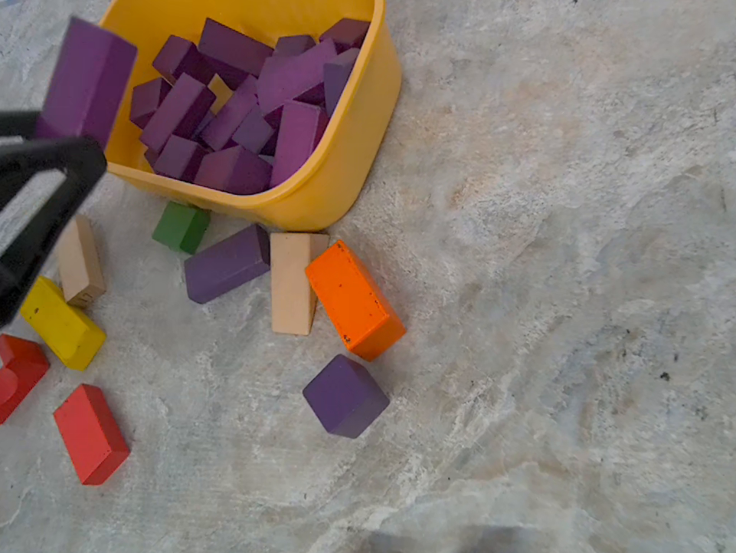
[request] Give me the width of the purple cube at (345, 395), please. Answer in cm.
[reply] about 3.8 cm
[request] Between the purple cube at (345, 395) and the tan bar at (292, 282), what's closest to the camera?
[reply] the purple cube
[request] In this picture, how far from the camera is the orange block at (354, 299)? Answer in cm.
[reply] about 31.1 cm
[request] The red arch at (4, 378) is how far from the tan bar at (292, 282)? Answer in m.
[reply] about 0.262 m
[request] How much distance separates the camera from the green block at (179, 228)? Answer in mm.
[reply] about 392 mm
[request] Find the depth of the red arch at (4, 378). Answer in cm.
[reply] about 41.0 cm
